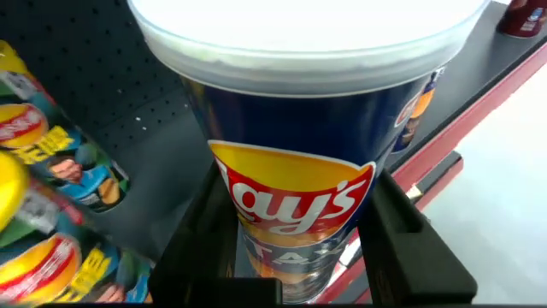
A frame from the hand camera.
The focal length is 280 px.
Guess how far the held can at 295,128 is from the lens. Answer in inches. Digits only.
2.0
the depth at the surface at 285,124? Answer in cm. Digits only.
5.2
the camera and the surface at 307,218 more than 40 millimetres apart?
Yes
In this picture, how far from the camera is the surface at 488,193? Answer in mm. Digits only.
1247
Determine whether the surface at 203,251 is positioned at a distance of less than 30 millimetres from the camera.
No
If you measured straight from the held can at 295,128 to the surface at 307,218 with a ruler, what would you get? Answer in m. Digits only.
0.032
